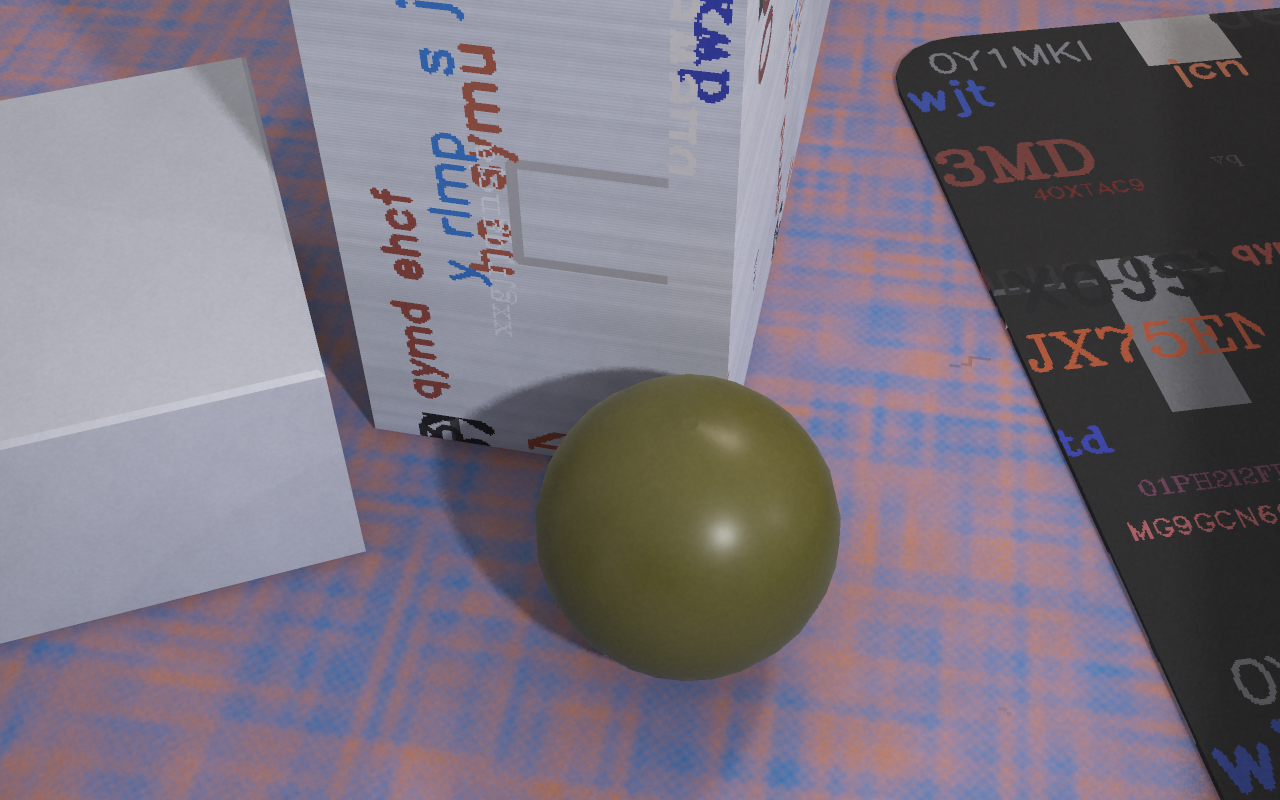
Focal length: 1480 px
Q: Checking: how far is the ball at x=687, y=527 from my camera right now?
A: Roughly 18.7 cm.
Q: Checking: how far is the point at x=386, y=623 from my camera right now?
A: Roughly 22.4 cm.
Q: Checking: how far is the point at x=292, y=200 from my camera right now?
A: Roughly 29.3 cm.
